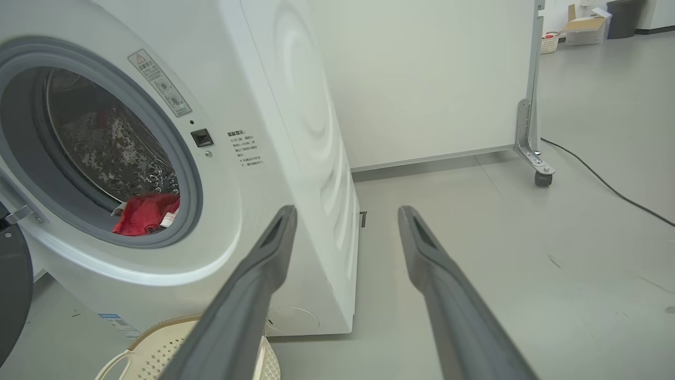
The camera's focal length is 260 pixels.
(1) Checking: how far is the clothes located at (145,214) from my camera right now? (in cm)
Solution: The camera is 46.3 centimetres from the clothes located at (145,214).
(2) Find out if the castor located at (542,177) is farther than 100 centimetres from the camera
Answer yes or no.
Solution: No.
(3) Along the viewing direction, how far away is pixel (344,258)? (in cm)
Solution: Looks like 54.3 centimetres.
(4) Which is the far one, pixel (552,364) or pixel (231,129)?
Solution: Pixel (552,364), it's more distant.
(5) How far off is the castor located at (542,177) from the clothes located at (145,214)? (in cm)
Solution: It comes to 98.5 centimetres.
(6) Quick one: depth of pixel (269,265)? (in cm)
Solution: Somewhere near 8.0 centimetres.
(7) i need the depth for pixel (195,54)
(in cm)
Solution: It's roughly 25.0 centimetres from the lens.
